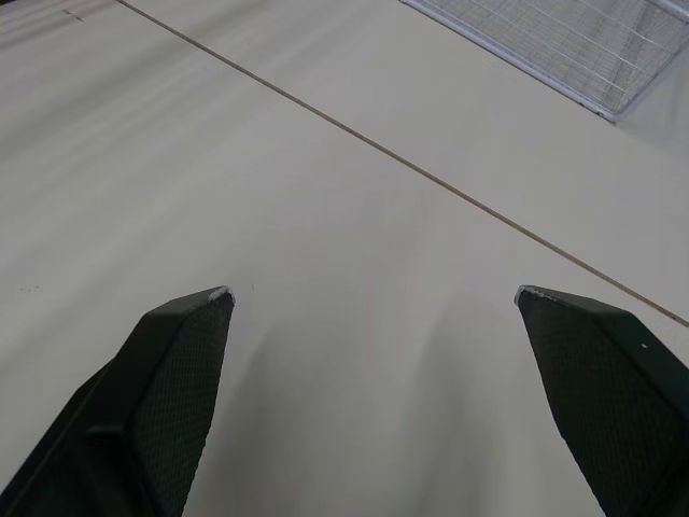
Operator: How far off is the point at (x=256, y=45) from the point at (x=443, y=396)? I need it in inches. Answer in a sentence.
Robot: A string stretched from the point at (x=443, y=396) to the point at (x=256, y=45) would measure 8.1 in.
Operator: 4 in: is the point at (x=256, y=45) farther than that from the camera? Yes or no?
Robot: Yes.
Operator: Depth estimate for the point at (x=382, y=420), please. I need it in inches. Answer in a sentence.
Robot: The distance between the lens and the point at (x=382, y=420) is 5.4 in.
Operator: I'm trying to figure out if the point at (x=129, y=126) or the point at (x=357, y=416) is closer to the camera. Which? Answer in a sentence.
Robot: Between the point at (x=129, y=126) and the point at (x=357, y=416), the one closer to the camera is the point at (x=357, y=416).
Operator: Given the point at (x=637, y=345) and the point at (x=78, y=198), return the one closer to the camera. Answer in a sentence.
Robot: Depth-wise, of the point at (x=637, y=345) and the point at (x=78, y=198), the nearer is the point at (x=637, y=345).
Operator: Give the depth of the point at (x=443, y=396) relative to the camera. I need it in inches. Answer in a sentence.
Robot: Relative to the camera, the point at (x=443, y=396) sits at a depth of 5.7 in.
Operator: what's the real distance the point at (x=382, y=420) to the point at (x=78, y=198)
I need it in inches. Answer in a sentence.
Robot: A straight line from the point at (x=382, y=420) to the point at (x=78, y=198) would be 5.4 in long.
